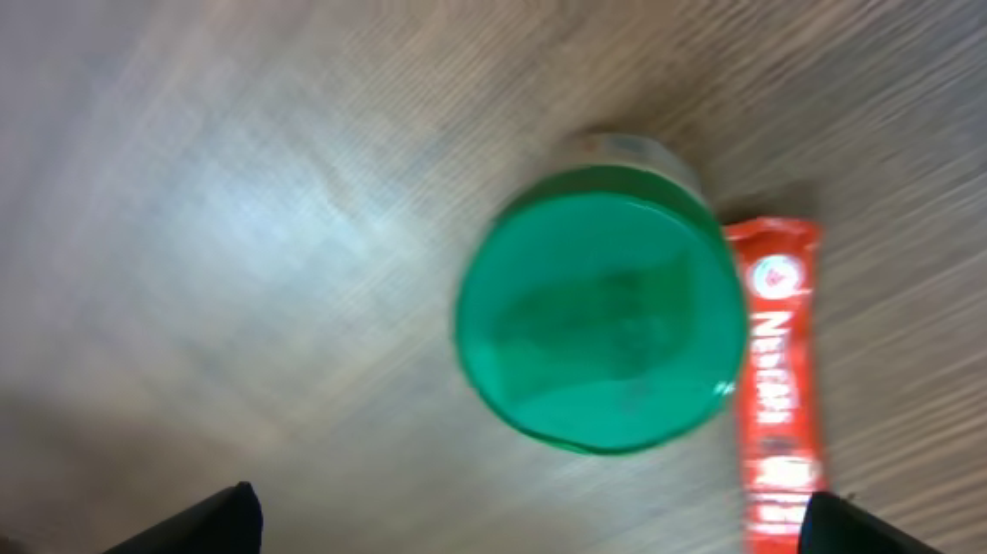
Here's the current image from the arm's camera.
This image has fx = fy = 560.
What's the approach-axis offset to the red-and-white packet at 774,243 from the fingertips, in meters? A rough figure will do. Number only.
0.11

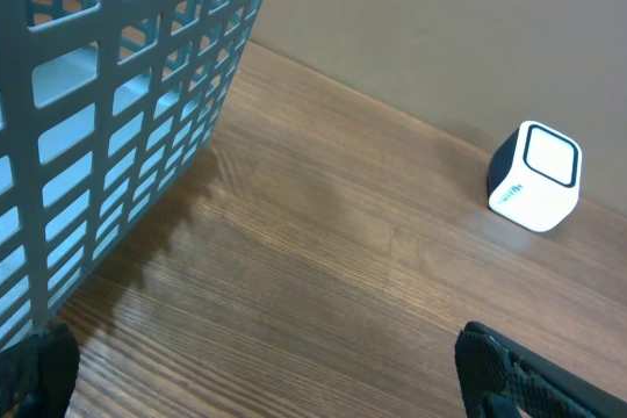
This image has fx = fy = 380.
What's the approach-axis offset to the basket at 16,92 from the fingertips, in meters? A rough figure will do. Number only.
0.03

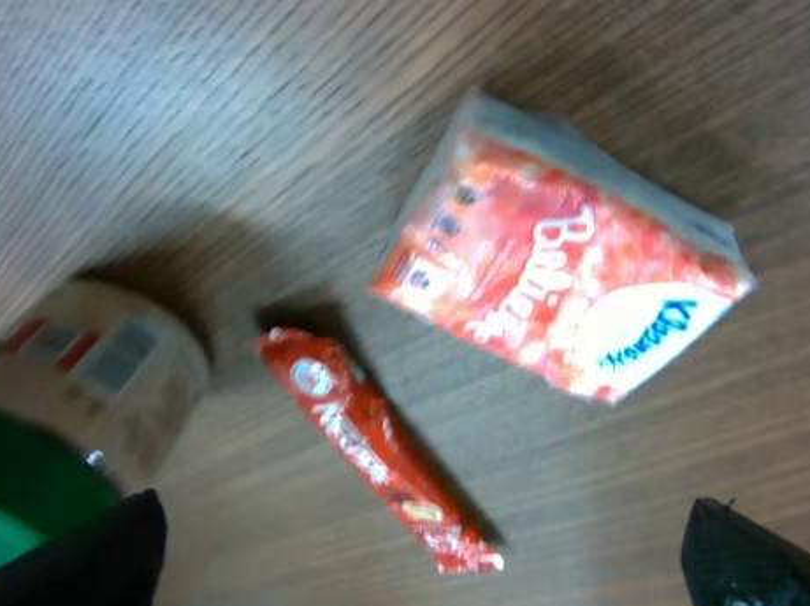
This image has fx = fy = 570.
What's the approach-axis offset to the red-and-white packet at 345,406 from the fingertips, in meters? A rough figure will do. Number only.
0.10

